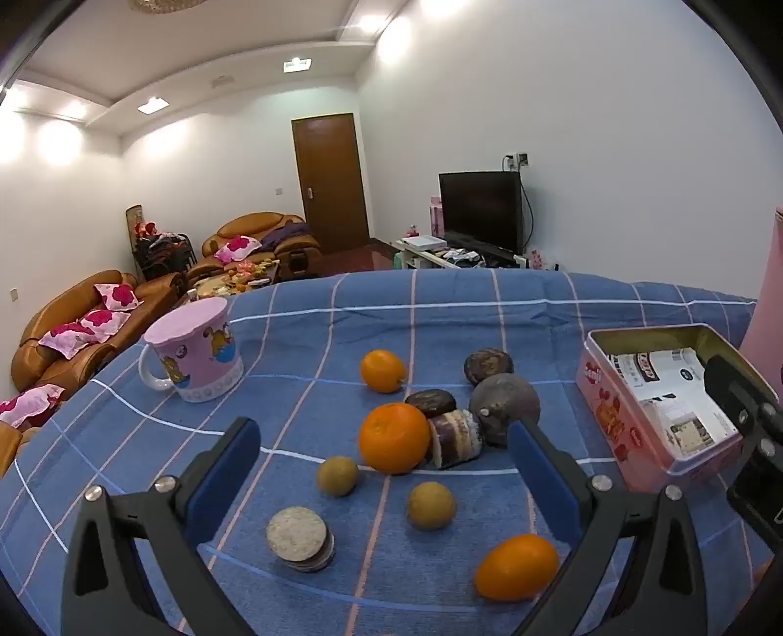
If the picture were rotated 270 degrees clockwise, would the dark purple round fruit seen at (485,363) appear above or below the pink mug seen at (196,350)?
above
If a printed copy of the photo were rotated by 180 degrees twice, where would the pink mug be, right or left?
left
